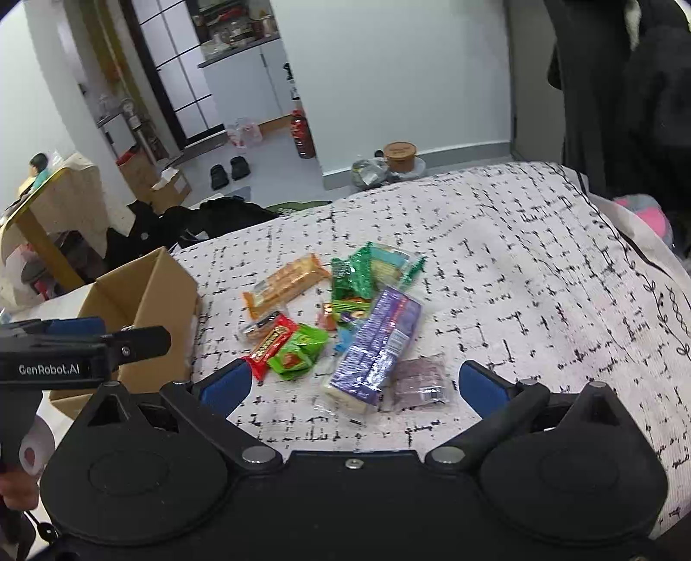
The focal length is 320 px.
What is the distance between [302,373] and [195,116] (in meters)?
3.17

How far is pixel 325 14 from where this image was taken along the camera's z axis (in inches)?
35.13

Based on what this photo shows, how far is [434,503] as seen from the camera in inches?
1.71

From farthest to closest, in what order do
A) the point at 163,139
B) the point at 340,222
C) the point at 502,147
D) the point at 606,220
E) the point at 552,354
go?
the point at 163,139
the point at 502,147
the point at 340,222
the point at 606,220
the point at 552,354

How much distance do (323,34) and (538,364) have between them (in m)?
1.28

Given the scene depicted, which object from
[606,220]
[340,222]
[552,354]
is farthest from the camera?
[340,222]

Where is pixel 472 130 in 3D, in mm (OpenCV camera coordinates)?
(536, -696, 1279)

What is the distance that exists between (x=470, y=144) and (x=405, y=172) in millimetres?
393

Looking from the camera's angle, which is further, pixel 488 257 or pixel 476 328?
pixel 488 257

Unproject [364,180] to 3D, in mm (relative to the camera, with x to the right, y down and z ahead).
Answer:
(42, -405, 1219)

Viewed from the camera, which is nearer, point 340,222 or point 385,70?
point 340,222

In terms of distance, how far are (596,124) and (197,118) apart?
10.589ft

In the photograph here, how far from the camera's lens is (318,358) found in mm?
305

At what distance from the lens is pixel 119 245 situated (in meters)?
1.12

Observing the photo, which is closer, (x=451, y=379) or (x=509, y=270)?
(x=451, y=379)

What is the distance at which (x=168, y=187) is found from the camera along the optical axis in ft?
5.36

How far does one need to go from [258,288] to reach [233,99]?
2.35m

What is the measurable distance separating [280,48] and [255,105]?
50.3 cm

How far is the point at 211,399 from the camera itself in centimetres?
9.2

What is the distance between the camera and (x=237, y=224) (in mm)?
1105

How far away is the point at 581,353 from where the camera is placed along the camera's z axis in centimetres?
21.5

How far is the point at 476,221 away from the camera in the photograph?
34.3 cm

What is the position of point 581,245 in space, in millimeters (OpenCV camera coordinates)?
(253, -43, 293)
